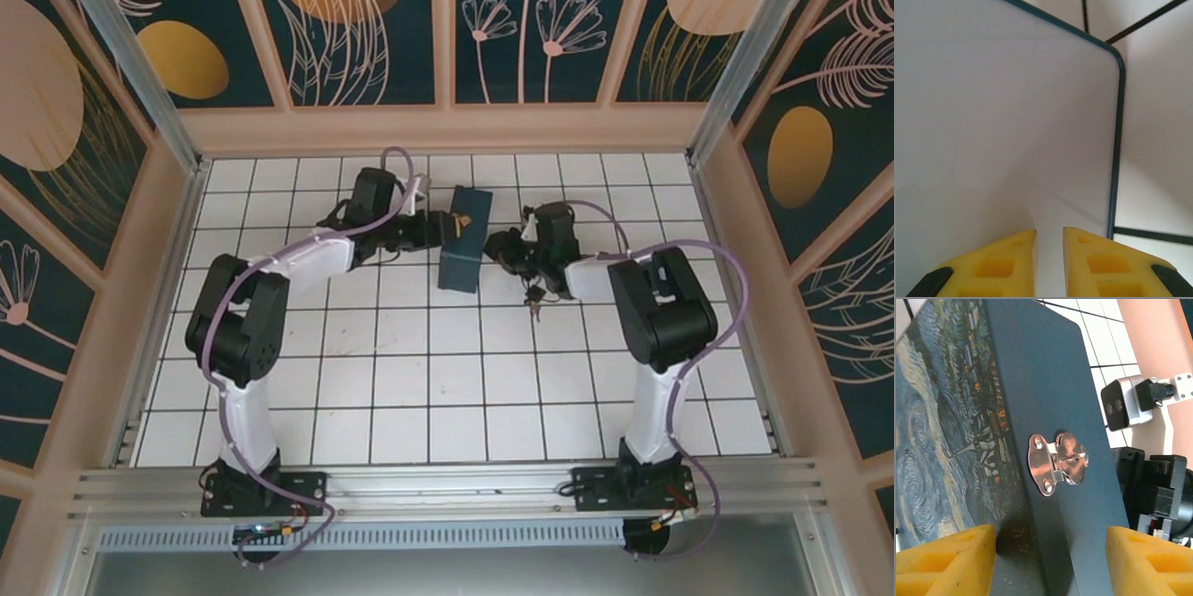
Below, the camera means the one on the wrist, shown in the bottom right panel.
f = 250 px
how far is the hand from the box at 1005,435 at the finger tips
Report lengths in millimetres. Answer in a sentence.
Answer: Right now, the box at 1005,435 is 43 millimetres from the gripper tips.
